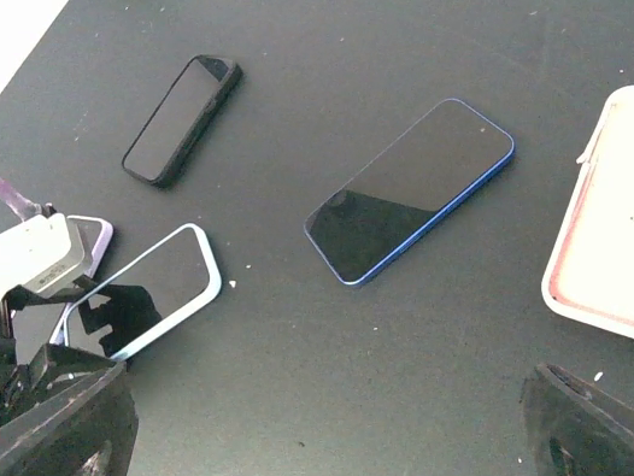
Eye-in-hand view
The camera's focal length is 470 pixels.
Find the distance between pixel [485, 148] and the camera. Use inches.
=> 12.4 inches from the camera.
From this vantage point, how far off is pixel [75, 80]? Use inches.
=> Pixel [75, 80] sits about 24.7 inches away.
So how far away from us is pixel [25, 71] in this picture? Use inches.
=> I'd say 28.2 inches.
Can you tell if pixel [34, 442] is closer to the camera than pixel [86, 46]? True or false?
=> true
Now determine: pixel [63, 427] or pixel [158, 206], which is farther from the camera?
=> Pixel [158, 206] lies farther out.
